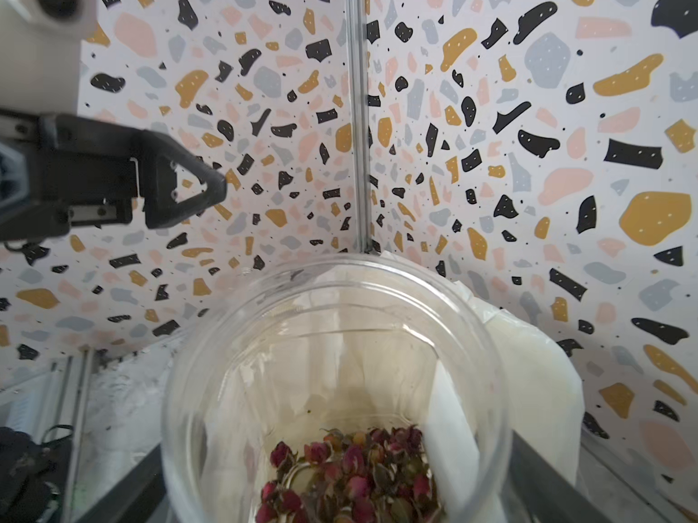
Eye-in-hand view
For this image, determine the depth of the spot at column 569, row 170. Answer in metres. A rough figure will do.
In camera coordinates, the spot at column 569, row 170 has a depth of 0.41 m.
For this image, determine the depth of the spot at column 539, row 64. Answer in metres. A rough figure will do.
In camera coordinates, the spot at column 539, row 64 has a depth of 0.40 m.
For this image, determine the depth of the spot at column 590, row 122. Answer in metres. A rough figure will do.
In camera coordinates, the spot at column 590, row 122 has a depth of 0.38 m.
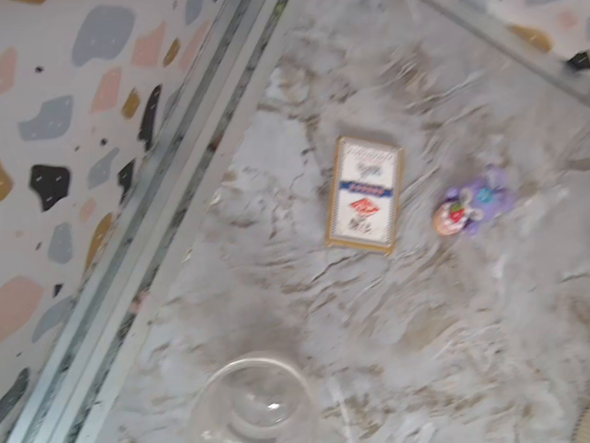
For this image, determine the depth of the empty jar at column 253, row 431. Answer in metres. A rough figure will do.
In camera coordinates, the empty jar at column 253, row 431 has a depth of 0.35 m.
For this image, determine the depth of the spot at column 35, row 330. Answer in metres. A rough figure will do.
In camera coordinates, the spot at column 35, row 330 has a depth of 0.37 m.
For this image, determine the depth of the spot at column 145, row 235. Answer in metres. A rough figure will do.
In camera coordinates, the spot at column 145, row 235 has a depth of 0.39 m.
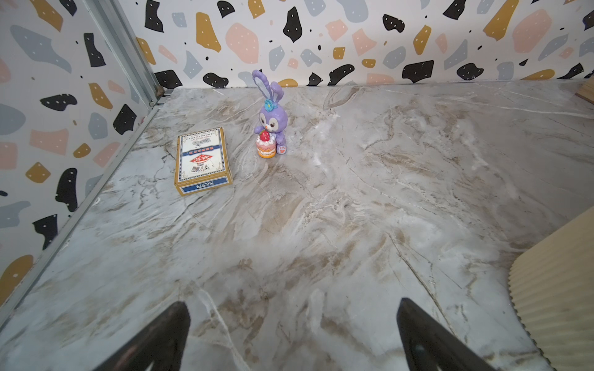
For this image, determine the depth of the spot at column 374, row 229. Answer in metres. A rough figure will do.
In camera coordinates, the spot at column 374, row 229 has a depth of 0.21 m.
For this image, determine the depth of the spot at column 347, row 108. Answer in metres. A rough figure will do.
In camera coordinates, the spot at column 347, row 108 has a depth of 0.34 m.
For this image, determine the depth of the card box at column 202, row 159. Answer in metres. A rough figure will do.
In camera coordinates, the card box at column 202, row 159 has a depth of 0.25 m.
